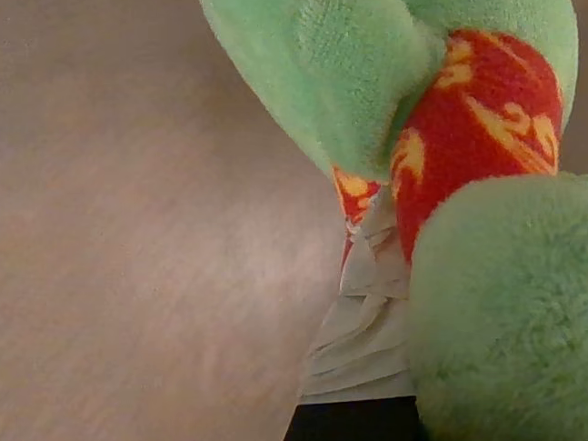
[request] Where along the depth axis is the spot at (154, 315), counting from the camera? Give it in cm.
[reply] 56.9 centimeters
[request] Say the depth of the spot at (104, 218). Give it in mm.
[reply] 520 millimeters
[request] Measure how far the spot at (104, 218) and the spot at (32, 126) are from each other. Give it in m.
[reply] 0.089 meters
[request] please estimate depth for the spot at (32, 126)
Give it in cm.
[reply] 47.8 centimeters
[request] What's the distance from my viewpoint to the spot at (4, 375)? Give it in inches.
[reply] 22.2 inches
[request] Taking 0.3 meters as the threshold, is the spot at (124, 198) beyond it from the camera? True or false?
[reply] True
